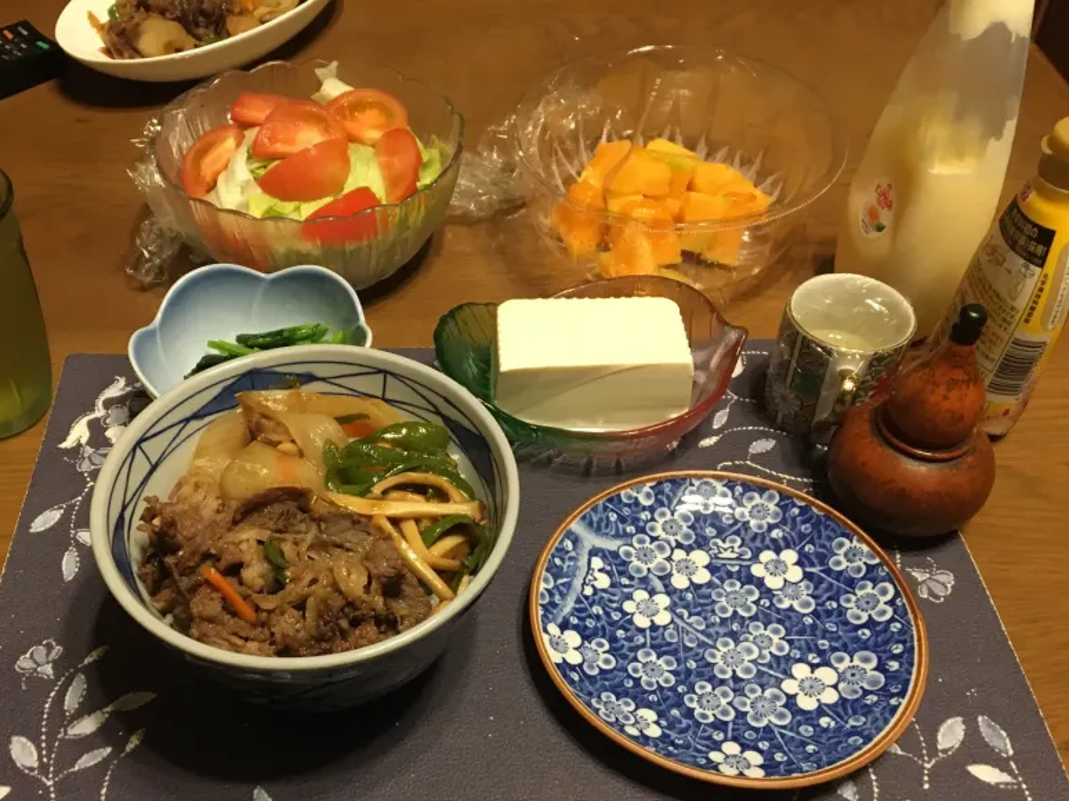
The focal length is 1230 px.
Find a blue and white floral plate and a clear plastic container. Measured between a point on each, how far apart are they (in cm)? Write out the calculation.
Blue and white floral plate: at (729, 630), depth ~ 47.9 cm
Clear plastic container: at (685, 118), depth ~ 71.3 cm
Gap in the image plane ~ 27.4 cm
Depth gap = 71.3 - 47.9 = 23.4 cm
Straight-line distance = sqrt(gap in the image plane**2 + depth gap**2) = sqrt(27.4**2 + 23.4**2) = 36.0 cm
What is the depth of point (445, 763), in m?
0.44
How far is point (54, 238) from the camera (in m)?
0.67
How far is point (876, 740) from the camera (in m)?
0.43
